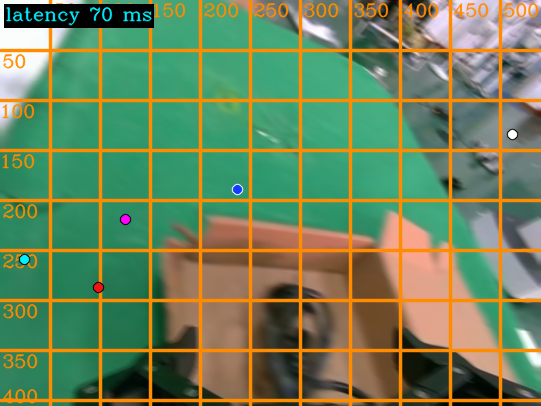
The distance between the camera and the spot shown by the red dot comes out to 23.1 cm.
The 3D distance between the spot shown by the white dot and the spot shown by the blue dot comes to 575.5 cm.
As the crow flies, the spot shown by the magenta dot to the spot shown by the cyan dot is 7.3 cm.
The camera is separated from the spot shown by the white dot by 477.4 cm.
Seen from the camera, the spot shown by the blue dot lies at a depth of 35.4 cm.
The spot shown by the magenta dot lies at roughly 27.1 cm from the camera.
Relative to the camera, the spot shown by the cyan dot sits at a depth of 21.7 cm.
